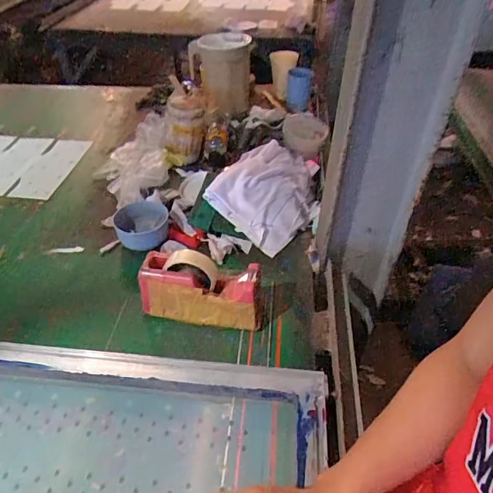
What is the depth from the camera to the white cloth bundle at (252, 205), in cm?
94.3
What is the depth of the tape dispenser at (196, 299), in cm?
69.9
